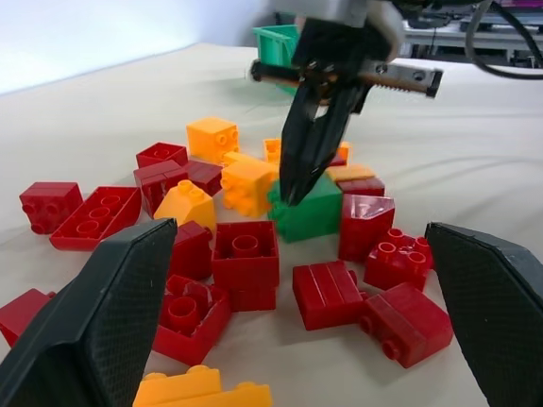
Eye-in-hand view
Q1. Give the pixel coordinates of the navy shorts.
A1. navy shorts not found

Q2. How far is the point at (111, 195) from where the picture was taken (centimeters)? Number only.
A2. 25

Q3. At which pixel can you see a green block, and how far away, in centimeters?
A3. (311, 211), 23 cm

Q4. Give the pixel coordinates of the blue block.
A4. not in frame

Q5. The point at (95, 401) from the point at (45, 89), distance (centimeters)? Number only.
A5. 66

